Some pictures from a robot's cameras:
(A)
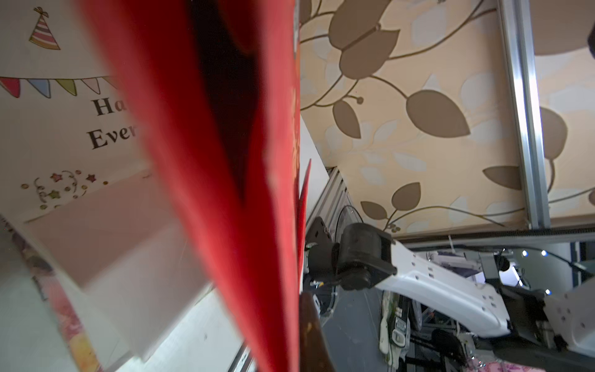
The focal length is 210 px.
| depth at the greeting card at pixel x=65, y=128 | 15 cm. |
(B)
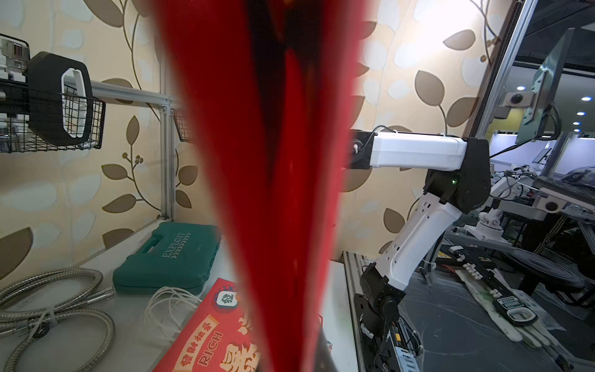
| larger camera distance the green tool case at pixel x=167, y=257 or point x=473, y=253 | Point x=473, y=253. |
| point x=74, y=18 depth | 45 cm. |
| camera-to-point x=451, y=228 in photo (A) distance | 58 cm. |
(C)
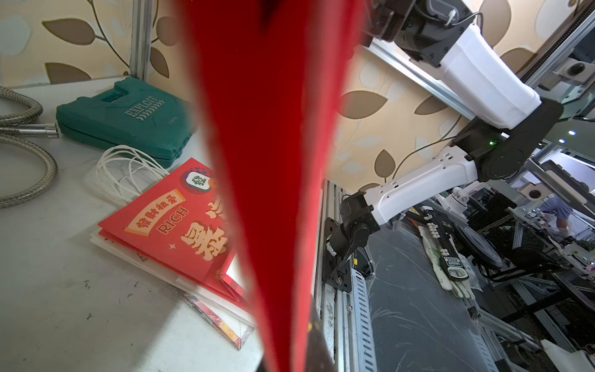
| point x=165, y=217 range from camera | 34 cm. |
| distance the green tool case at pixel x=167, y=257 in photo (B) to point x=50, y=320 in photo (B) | 20 cm. |
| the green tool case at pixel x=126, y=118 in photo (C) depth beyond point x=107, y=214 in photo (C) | 9 cm. |
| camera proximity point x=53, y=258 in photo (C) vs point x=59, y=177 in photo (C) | Point x=53, y=258 in photo (C). |
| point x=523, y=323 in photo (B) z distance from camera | 58 cm. |
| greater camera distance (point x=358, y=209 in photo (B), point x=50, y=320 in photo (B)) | Point x=358, y=209 in photo (B). |
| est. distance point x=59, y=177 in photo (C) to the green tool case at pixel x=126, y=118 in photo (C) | 15 cm. |
